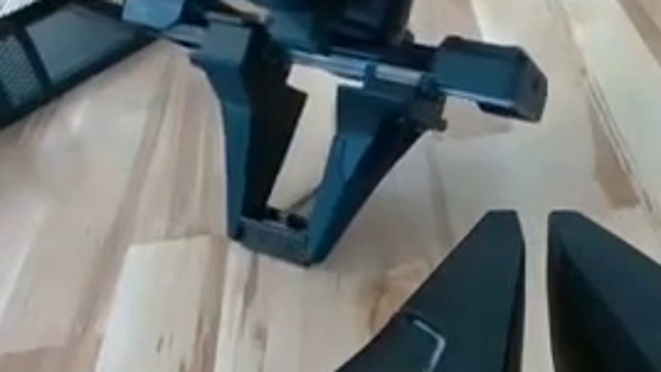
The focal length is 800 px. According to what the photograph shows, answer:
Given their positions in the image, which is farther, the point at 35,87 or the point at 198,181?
the point at 35,87

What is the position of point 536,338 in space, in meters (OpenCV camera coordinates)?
(0.077, 0.057, 0.295)

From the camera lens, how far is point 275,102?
1.114 feet

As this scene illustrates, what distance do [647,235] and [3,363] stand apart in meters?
0.257

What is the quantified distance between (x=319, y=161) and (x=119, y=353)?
0.125 meters

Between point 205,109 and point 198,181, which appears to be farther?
point 205,109

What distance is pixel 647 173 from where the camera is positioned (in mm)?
347

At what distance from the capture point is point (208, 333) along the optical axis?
32.5cm

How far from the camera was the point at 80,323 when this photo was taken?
13.44 inches

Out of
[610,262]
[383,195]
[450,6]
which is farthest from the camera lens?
[450,6]

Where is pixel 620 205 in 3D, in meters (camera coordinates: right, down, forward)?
(0.126, 0.009, 0.335)

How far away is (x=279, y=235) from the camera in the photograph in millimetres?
342

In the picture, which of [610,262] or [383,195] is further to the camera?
[383,195]

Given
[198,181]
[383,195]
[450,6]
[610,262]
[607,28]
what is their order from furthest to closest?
[450,6]
[607,28]
[198,181]
[383,195]
[610,262]

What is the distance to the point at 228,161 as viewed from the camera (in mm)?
340

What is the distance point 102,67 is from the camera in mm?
492

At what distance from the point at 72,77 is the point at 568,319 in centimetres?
43.4

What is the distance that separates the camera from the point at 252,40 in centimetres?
31.6

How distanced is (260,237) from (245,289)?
0.073 ft

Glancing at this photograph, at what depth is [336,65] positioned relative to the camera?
305mm

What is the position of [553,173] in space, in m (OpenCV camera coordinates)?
(0.103, -0.005, 0.358)

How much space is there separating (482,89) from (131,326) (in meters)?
0.165

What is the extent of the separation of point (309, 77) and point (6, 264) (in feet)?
0.577
